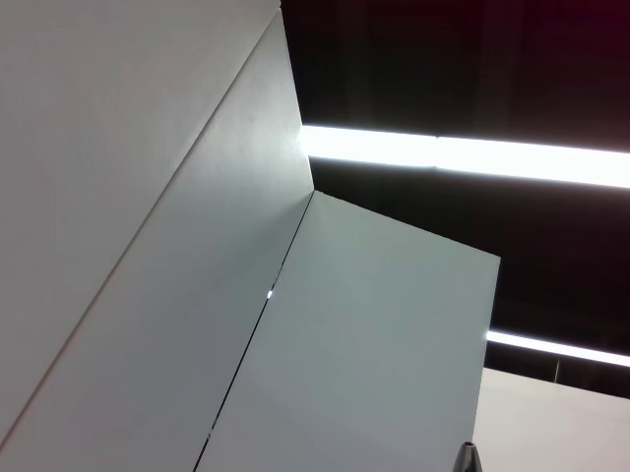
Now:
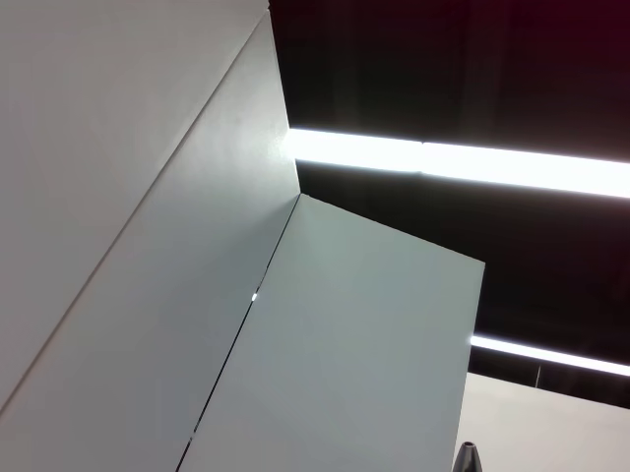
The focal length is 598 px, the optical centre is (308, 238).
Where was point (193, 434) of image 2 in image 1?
[211, 430]
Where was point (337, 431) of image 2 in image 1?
[353, 426]
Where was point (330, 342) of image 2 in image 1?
[345, 339]
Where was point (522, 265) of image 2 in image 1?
[539, 260]
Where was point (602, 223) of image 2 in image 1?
[621, 216]
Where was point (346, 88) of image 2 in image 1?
[359, 83]
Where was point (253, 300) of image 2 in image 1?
[268, 297]
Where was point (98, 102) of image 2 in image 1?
[114, 104]
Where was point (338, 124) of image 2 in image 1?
[351, 120]
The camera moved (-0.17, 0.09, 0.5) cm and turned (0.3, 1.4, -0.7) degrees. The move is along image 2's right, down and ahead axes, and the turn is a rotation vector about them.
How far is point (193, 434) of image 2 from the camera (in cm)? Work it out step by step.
Same point in image 1: (211, 430)
Lens distortion: small
With the camera's turn undone = (211, 430) rotated by (-0.3, -1.4, 0.7) degrees = (193, 433)
Parallax in y = 433 - 434 = -1 px, too small to triangulate
Depth ≈ 95.1 cm
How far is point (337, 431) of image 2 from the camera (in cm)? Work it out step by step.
Same point in image 1: (353, 426)
Lens distortion: small
With the camera's turn undone = (353, 426) rotated by (-0.3, -1.4, 0.7) degrees = (336, 430)
Parallax in x = 336 - 337 = -1 px, too small to triangulate
Depth ≈ 97.6 cm
